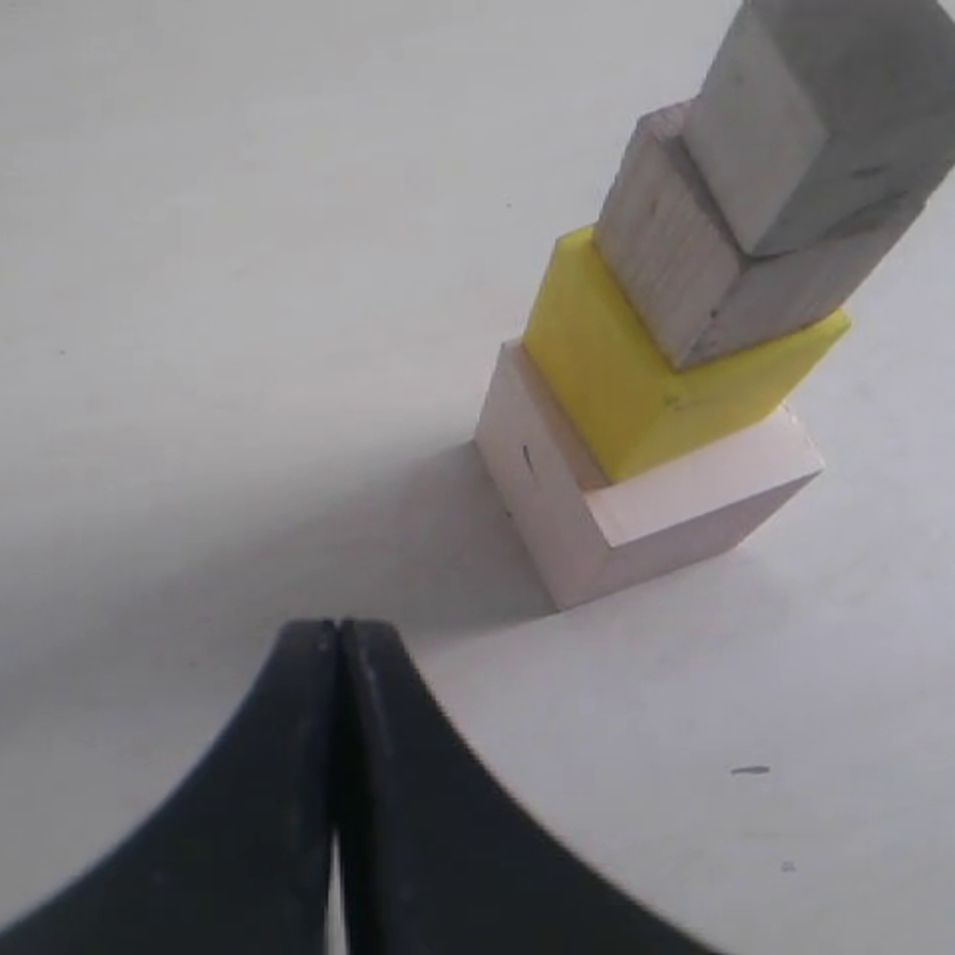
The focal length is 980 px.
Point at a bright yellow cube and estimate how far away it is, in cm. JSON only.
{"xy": [643, 412], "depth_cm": 27.9}
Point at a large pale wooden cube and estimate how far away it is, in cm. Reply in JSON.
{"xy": [599, 536], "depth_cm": 31.6}
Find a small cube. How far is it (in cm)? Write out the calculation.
Pixel: (709, 299)
Opposite edges: (607, 202), (838, 305)
Span in pixels = √((838 - 607)² + (305 - 202)²) = 253 px
Physical span ≈ 6.7 cm
Distance from the camera = focal length · physical span / span in pixels = 980 · 6.7 / 253 = 26.0 cm
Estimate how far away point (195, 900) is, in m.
0.064
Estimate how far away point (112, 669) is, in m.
0.368
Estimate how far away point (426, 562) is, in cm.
38.8
